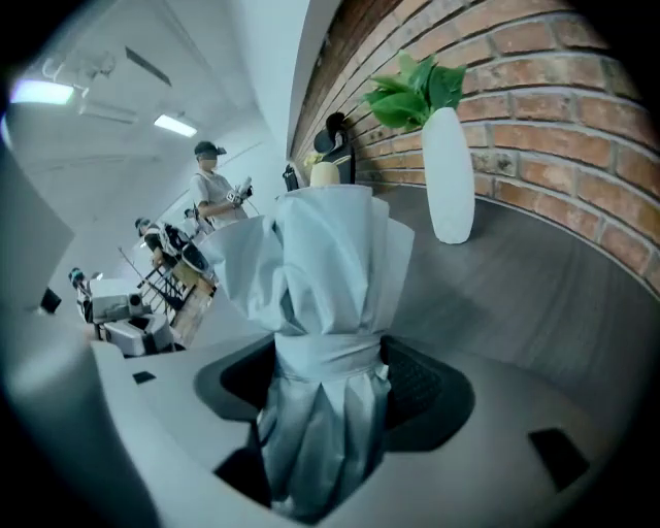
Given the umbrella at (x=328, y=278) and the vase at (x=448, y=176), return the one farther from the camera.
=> The vase
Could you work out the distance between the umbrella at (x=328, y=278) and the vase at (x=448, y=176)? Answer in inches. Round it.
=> About 10 inches
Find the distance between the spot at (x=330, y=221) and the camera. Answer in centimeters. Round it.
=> About 7 centimeters
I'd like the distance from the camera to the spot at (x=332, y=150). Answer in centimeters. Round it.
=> About 71 centimeters
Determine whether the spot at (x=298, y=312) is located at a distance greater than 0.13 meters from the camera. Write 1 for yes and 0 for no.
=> 0
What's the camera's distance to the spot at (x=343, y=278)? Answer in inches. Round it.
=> About 3 inches
